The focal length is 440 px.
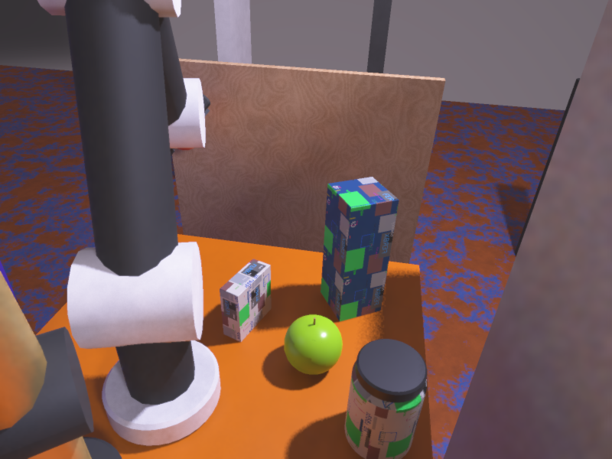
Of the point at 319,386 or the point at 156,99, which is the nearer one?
the point at 156,99

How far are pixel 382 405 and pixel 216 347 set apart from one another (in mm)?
260

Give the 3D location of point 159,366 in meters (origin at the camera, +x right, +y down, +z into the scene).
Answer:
(-0.147, 0.138, 0.441)

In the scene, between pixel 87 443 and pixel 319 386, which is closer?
pixel 87 443

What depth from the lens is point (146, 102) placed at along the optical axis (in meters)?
0.371

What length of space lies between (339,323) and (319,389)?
115mm

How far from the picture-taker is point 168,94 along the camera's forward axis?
527 millimetres

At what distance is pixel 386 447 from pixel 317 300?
264 mm

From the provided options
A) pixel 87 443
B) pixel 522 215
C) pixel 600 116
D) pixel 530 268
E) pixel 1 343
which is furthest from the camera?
pixel 522 215

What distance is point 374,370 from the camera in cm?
41.7

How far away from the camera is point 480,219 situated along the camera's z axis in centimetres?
256.1

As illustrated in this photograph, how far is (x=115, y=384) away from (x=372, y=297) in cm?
34.6

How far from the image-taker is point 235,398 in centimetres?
51.8

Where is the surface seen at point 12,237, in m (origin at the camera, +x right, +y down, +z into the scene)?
(-1.513, 0.041, 2.257)

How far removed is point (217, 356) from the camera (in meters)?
0.571

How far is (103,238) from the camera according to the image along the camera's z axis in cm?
38.6

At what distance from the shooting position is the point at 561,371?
52.5 centimetres

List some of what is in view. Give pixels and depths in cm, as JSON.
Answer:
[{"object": "jar", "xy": [385, 399], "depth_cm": 40.3}, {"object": "box", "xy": [356, 245], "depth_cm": 56.4}]
